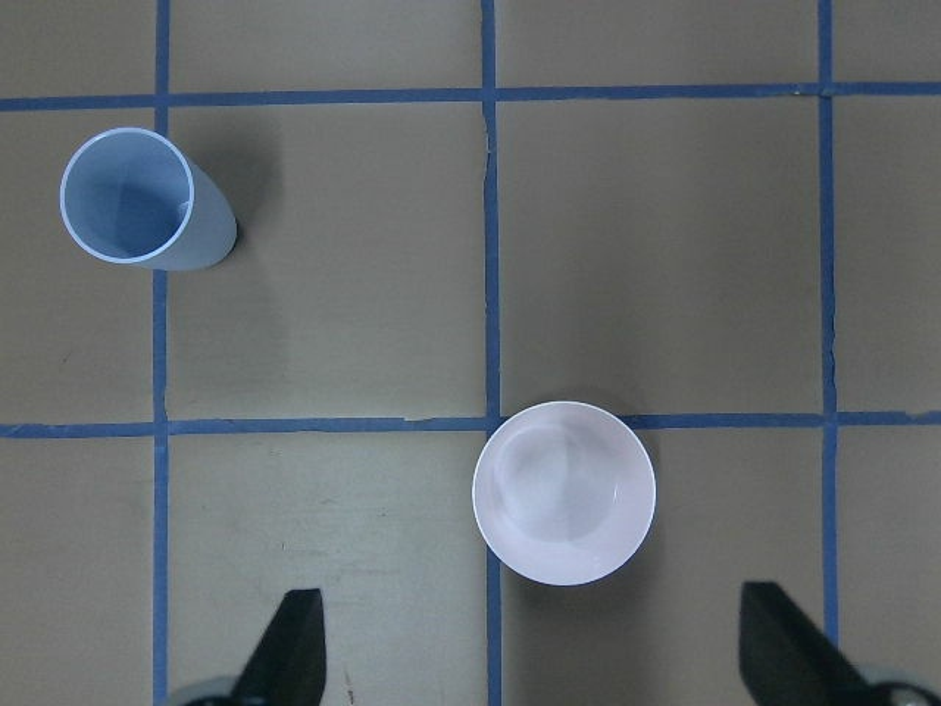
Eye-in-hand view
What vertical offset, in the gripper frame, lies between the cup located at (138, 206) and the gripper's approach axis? On the wrist cam picture, the cup located at (138, 206) is away from where the fingers aim, vertically, by 12.4 centimeters up.
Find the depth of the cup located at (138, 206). The image puts the cup located at (138, 206) at a depth of 46.4 centimeters.
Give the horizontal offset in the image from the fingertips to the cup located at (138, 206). Lining my fingers up with the cup located at (138, 206) takes a sideways move of 24.4 centimeters to the left.
